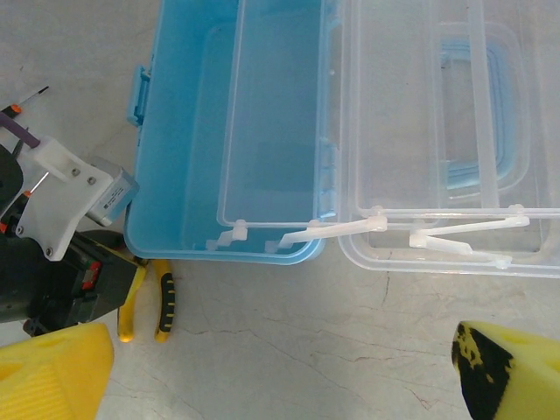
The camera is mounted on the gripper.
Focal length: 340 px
Q1. Estimate the distance between the camera and the open blue case at (175, 132). Measure in cm. Roughly is fine. Number only.
A1. 32

Q2. Estimate the distance between the camera and the point at (302, 276). Measure in cm. Roughly is fine. Number only.
A2. 29

Q3. Estimate the distance between the camera and the point at (415, 404). Measure in cm. Roughly is fine. Number only.
A3. 25

